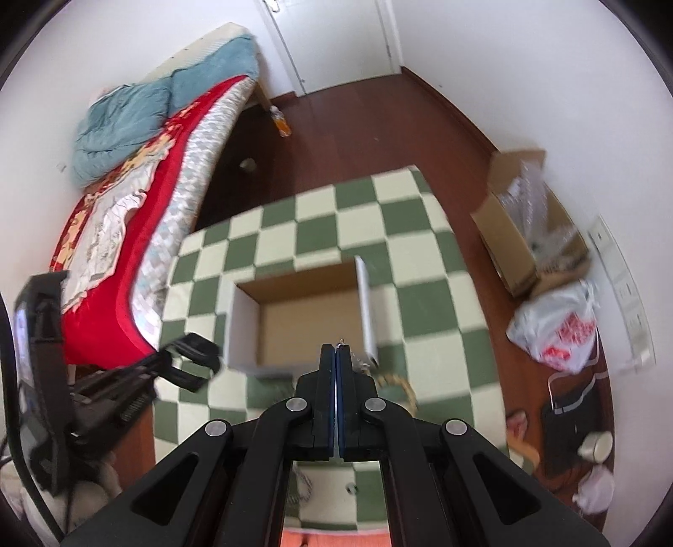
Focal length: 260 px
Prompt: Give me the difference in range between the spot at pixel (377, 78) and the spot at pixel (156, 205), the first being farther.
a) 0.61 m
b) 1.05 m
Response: b

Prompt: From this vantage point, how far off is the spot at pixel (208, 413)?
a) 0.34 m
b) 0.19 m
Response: a

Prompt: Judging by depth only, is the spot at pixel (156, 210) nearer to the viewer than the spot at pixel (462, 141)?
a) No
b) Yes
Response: b

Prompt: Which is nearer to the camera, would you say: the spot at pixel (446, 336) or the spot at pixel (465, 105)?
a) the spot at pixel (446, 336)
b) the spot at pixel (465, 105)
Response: a

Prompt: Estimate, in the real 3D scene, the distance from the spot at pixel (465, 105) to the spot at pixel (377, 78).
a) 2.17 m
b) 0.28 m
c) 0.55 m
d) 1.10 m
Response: d

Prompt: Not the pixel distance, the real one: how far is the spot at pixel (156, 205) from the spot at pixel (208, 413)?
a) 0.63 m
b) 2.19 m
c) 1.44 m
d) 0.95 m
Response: a

